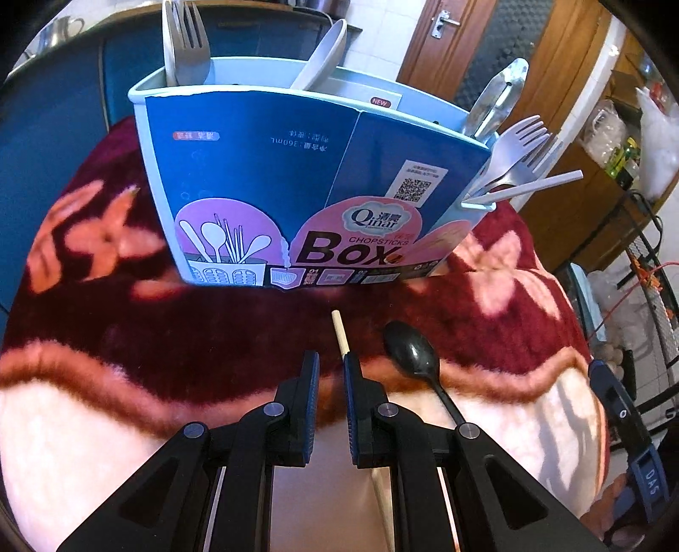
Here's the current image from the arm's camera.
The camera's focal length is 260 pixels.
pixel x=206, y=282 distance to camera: 5.6 inches.
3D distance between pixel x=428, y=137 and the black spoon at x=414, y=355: 4.4 inches.
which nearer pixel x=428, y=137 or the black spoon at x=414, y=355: Pixel x=428, y=137.
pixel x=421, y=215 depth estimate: 4.3 inches.
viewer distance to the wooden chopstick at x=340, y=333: 5.4 inches.
